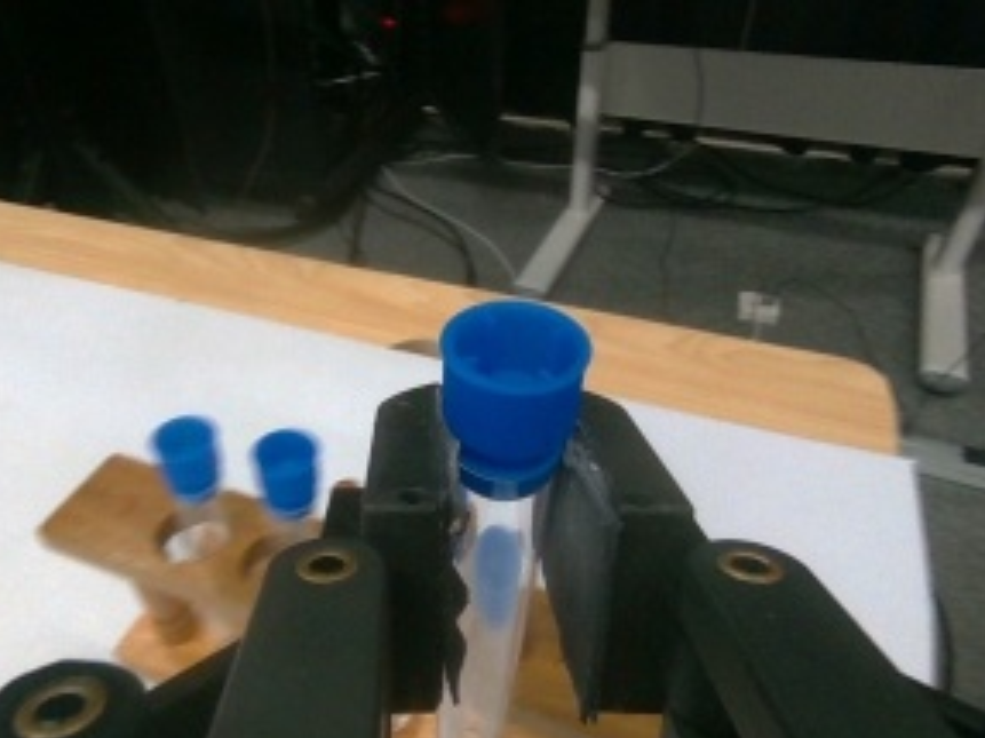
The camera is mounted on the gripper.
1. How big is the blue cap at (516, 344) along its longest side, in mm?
Around 22 mm long.
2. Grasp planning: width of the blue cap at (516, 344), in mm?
Just about 14 mm.
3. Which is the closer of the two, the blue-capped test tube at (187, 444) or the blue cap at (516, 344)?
The blue cap is nearer the lens.
